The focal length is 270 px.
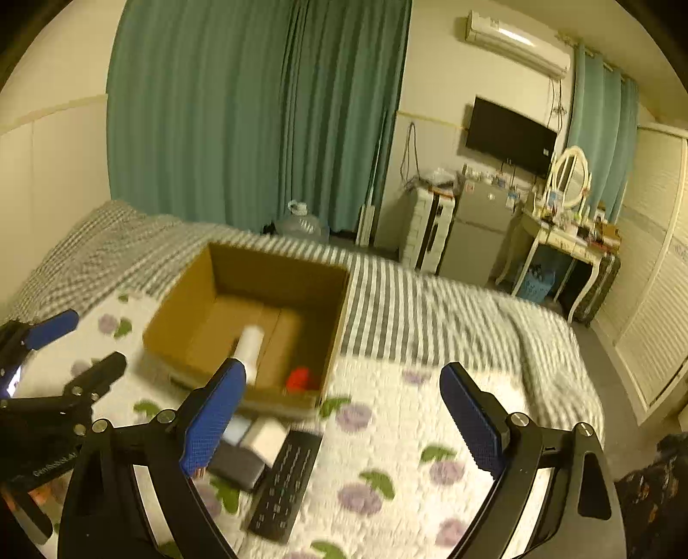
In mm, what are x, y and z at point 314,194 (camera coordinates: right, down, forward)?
(-248, -827, 2219)

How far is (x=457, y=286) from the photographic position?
0.57m

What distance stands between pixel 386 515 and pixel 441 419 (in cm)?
15.7

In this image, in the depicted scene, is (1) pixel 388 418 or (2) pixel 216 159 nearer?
(1) pixel 388 418

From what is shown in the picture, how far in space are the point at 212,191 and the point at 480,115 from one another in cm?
191.6

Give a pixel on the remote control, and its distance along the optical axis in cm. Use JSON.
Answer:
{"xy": [286, 486], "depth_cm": 21.8}

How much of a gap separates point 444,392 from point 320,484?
233 millimetres

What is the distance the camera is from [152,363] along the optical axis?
0.31m

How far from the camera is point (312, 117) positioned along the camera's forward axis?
1.85 m

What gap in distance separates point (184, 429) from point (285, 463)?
238 mm

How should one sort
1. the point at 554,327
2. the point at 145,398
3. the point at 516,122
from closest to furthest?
the point at 145,398 → the point at 554,327 → the point at 516,122

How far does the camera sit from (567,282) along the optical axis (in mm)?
1797

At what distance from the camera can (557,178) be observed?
145.8cm

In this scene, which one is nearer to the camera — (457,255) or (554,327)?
(554,327)

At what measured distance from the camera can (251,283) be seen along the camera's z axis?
1.314 ft

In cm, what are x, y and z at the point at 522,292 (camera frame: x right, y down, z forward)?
(135.3, 2.7, 168.2)

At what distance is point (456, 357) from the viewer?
393mm

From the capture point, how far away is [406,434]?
0.30m
